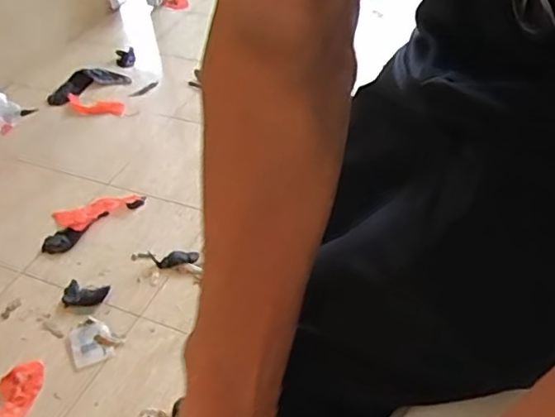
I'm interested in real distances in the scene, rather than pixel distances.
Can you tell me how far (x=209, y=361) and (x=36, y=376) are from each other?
809mm

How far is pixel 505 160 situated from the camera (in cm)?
35.0

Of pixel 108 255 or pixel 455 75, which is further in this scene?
pixel 108 255

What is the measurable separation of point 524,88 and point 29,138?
4.646 feet

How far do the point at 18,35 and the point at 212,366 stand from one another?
1760 mm

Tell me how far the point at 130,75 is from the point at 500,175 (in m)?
1.56

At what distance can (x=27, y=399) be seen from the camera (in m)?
0.93

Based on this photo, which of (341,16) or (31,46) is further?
(31,46)

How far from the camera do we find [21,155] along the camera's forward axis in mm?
1440

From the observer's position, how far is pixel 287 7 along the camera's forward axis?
0.860ft

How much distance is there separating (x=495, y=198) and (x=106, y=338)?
0.84 metres

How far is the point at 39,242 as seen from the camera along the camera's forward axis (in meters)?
1.21

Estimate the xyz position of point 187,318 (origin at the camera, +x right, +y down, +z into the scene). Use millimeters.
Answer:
(-170, 207, 1058)

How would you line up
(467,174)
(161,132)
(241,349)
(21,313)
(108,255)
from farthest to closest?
(161,132)
(108,255)
(21,313)
(467,174)
(241,349)

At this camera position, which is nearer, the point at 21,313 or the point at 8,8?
the point at 21,313

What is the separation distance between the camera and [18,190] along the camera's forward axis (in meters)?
1.34

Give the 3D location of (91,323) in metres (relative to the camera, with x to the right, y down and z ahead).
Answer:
(-0.347, 0.213, 1.050)

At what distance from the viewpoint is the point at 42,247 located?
3.909 ft

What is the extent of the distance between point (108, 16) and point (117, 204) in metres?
1.01

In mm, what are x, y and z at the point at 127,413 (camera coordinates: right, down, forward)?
(-244, 333, 918)

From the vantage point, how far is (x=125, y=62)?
178.0cm

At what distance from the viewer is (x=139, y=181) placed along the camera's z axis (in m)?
1.37

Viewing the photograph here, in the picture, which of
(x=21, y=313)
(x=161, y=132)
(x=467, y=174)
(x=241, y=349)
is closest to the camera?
(x=241, y=349)
